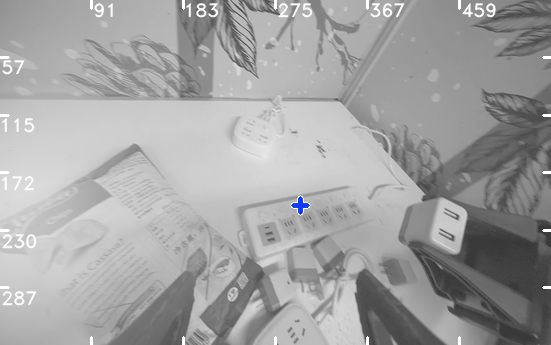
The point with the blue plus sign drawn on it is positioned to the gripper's right.
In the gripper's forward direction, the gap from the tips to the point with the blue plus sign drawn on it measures 24.6cm.
